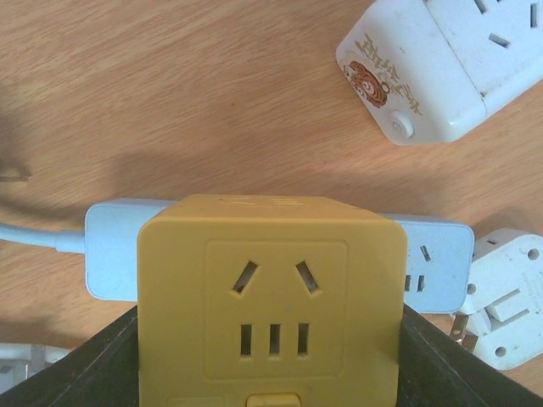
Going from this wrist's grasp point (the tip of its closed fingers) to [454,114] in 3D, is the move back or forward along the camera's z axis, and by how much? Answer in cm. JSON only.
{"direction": "forward", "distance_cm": 1.8}

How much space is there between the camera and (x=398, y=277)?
0.07 meters

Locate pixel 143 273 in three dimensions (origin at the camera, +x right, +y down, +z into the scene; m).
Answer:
(-0.025, 0.015, 0.067)

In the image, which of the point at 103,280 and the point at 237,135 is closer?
the point at 103,280

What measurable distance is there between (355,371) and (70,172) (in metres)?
0.16

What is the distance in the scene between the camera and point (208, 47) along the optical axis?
0.523ft

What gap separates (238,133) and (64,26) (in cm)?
9.5

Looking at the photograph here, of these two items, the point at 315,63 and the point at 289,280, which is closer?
the point at 289,280

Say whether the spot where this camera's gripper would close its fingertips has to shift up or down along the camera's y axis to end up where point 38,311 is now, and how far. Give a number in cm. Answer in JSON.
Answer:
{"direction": "down", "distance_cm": 2.4}

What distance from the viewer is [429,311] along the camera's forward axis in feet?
0.51

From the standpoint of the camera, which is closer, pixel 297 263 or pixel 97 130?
pixel 297 263

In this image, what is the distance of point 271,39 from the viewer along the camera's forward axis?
16.1cm

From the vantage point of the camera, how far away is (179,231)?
0.07 m

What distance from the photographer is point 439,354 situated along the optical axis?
0.06m

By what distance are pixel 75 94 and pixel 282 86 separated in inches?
3.95

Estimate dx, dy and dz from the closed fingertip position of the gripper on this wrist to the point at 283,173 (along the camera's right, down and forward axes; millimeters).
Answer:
(7, -48, 74)

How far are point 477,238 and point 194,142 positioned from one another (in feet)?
0.52

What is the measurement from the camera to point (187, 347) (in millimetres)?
69

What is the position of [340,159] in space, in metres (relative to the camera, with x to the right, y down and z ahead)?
(0.036, -0.021, 0.170)

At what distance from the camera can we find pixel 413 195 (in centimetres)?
17.5

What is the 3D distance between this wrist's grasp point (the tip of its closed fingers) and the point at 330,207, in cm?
3.6

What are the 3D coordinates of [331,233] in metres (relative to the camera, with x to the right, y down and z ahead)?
(0.013, 0.007, 0.071)

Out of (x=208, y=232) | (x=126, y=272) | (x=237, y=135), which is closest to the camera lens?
(x=208, y=232)

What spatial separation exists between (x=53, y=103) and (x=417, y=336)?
0.586 ft

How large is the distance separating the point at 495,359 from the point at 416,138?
0.419 ft

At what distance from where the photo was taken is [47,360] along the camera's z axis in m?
0.16

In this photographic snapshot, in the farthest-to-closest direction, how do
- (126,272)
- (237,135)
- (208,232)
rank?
(237,135), (126,272), (208,232)
